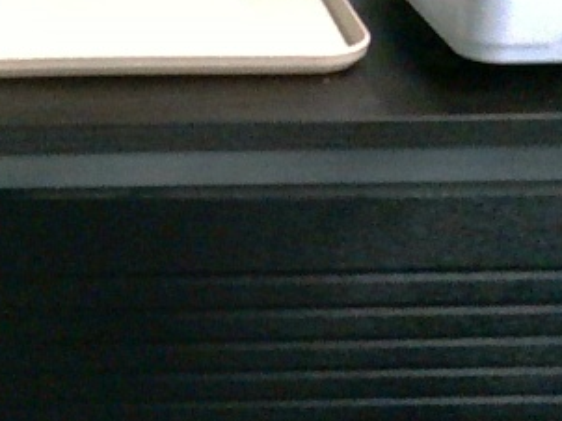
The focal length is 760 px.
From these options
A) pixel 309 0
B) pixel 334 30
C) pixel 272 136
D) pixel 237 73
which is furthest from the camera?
pixel 309 0

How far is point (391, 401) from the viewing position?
0.432 meters

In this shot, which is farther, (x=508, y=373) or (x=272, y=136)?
(x=508, y=373)

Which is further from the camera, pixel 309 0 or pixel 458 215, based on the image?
pixel 309 0

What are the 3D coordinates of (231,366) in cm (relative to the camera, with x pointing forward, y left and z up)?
(40.6, 2.7, -8.5)

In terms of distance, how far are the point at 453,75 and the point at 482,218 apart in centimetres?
7.6

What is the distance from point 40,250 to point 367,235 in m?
0.163

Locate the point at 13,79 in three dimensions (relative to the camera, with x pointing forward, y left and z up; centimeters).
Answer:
(38.4, 14.1, 7.0)

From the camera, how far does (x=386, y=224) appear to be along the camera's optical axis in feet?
1.225

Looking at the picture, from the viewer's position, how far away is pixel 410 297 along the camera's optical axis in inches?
15.55

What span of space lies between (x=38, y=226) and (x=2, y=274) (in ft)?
0.114

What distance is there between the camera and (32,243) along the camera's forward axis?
0.361m

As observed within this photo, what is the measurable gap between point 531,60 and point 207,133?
0.504ft

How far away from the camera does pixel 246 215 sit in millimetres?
364

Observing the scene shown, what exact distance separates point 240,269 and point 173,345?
0.194 ft

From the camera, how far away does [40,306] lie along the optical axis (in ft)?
1.239

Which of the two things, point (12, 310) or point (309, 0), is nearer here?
point (12, 310)

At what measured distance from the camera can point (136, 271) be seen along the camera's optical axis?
0.373 meters

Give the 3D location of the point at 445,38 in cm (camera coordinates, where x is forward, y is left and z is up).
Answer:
(38.1, -8.0, 8.5)

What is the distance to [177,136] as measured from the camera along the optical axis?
345 millimetres

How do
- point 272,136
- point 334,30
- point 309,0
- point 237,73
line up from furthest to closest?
point 309,0
point 334,30
point 237,73
point 272,136

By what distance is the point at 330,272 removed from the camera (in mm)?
384

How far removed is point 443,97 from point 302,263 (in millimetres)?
105
